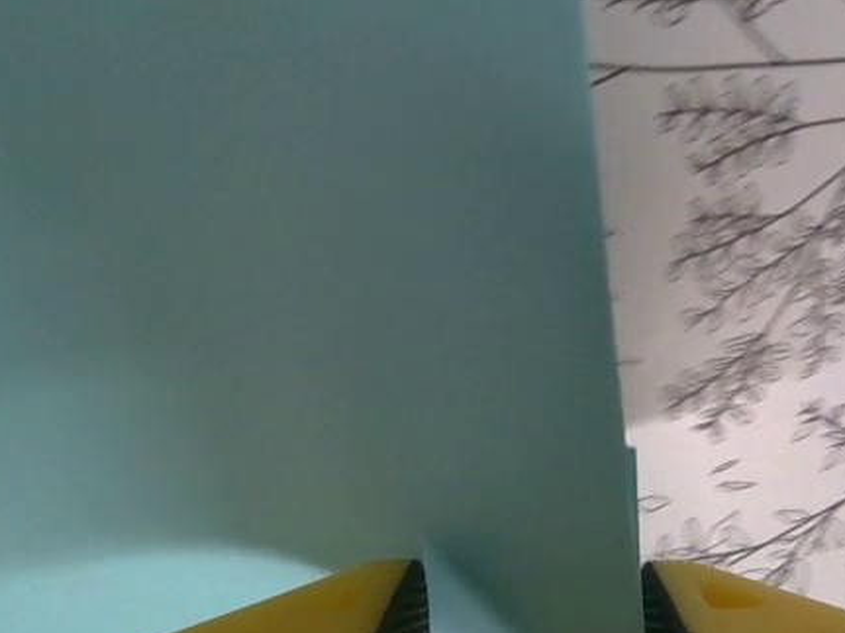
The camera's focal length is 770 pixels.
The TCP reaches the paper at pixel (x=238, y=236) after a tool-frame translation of 4 centimeters left, 4 centimeters up and 2 centimeters forward.
